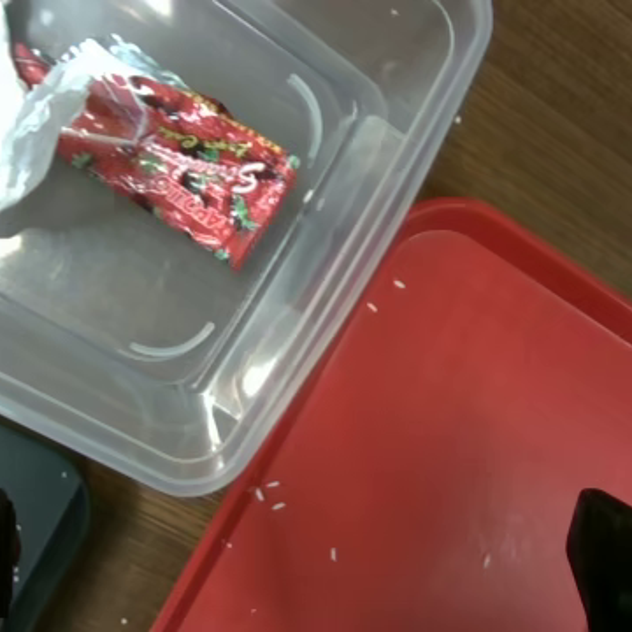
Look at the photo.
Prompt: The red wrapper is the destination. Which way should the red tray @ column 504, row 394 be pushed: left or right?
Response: left

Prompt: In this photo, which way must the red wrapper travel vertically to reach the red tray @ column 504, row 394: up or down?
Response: down

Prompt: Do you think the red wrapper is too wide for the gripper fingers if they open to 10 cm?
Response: Nope.

